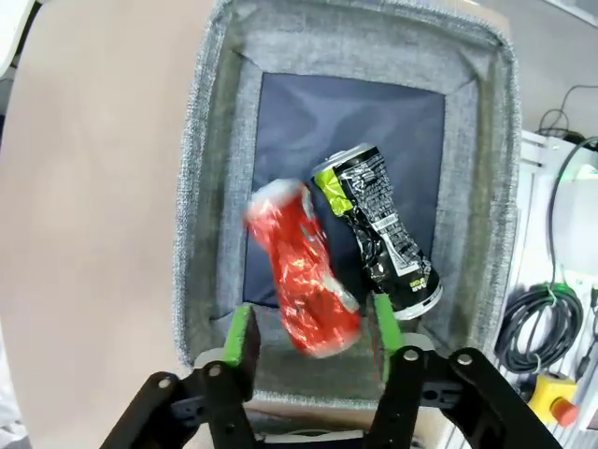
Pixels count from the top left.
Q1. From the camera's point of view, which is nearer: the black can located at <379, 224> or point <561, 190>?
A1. black can located at <379, 224>

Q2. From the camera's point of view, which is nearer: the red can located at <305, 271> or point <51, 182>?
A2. red can located at <305, 271>

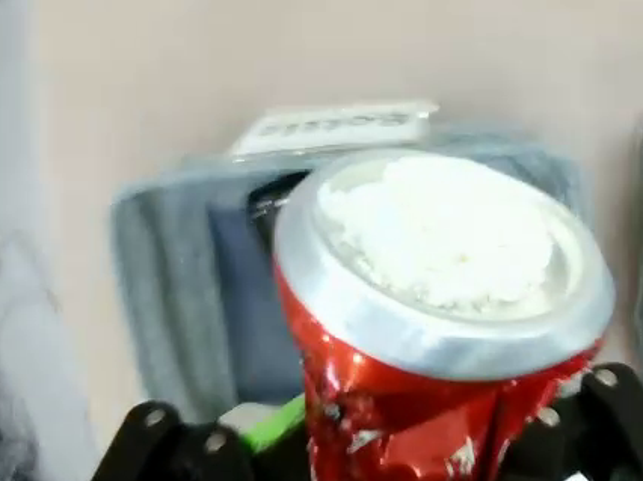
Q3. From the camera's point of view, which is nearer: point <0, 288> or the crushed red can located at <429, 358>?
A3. crushed red can located at <429, 358>

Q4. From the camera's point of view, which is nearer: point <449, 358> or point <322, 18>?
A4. point <449, 358>

